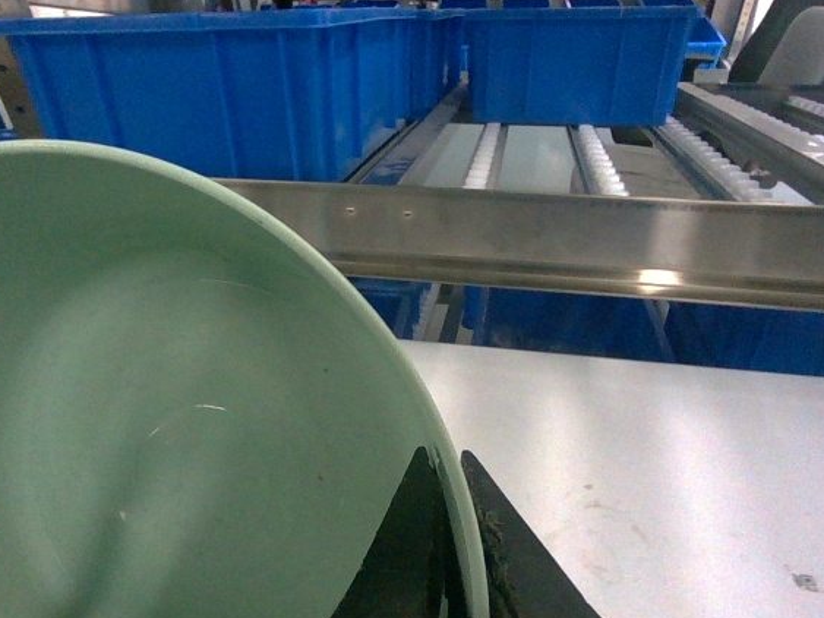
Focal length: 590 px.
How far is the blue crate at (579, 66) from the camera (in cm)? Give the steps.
Real span ≈ 32.2 cm
Opposite edges: (470, 66), (681, 66)
Apparent span = 681 − 470 = 211 px
Distance from the camera = focal length × real span ÷ apparent span = 590 × 32.2 ÷ 211 = 90.0 cm
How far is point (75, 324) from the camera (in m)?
0.118
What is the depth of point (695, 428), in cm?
55.9
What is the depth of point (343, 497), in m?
0.112
